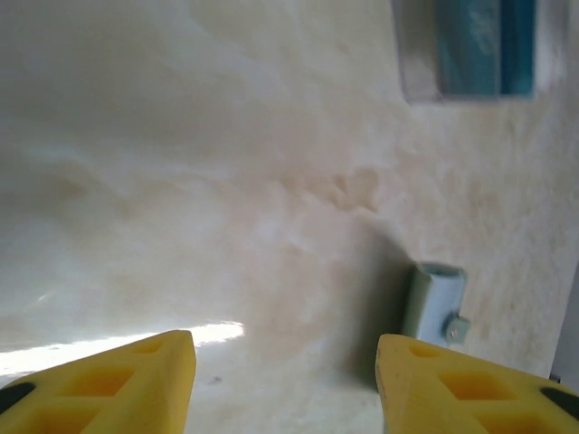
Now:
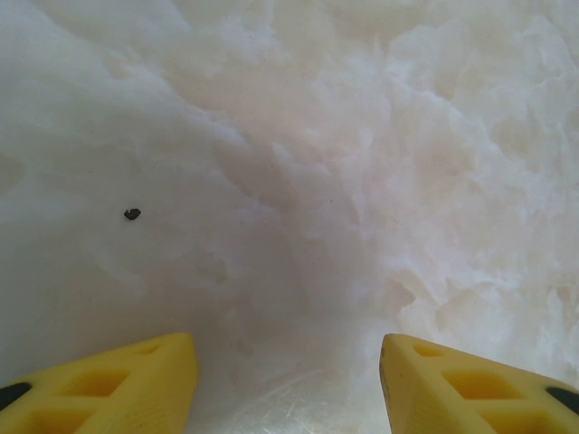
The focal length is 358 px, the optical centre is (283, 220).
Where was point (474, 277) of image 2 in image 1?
[172, 168]
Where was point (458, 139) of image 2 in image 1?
[143, 15]
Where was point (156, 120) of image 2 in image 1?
out of view
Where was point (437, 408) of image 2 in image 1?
on the gripper
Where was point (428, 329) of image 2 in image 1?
[110, 221]
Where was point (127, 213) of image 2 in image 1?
out of view
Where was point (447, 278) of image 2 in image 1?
[134, 171]
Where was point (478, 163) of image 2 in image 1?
[174, 46]
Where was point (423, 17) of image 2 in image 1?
out of view
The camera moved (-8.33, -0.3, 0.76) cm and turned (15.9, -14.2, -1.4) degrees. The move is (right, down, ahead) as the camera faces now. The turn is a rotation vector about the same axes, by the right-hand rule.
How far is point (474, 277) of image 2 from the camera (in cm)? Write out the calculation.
Same point in image 1: (172, 168)
Lens distortion: small
With the camera's turn undone = (172, 168) rotated by (-15.9, 14.2, 1.4) degrees = (265, 267)
Disparity in x = 265 - 474 = -209 px
Pixels from centre = 265 - 283 = -18 px
Depth = (focal length * move right - pixels from centre * move ahead) / disparity = (358 * (-8.33) - (-18) * 0.76) / (-209) = (-2982.14 - (-13.68)) / (-209) = -2968.46 / (-209) = 14.2 cm
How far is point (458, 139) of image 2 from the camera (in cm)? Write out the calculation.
Same point in image 1: (143, 15)
Lens distortion: small
With the camera's turn undone = (143, 15) rotated by (-15.9, 14.2, 1.4) degrees = (251, 137)
Disparity in x = 251 - 458 = -207 px
Pixels from centre = 251 - 283 = -32 px
Depth = (focal length * move right - pixels from centre * move ahead) / disparity = (358 * (-8.33) - (-32) * 0.76) / (-207) = (-2982.14 - (-24.32)) / (-207) = -2957.82 / (-207) = 14.3 cm
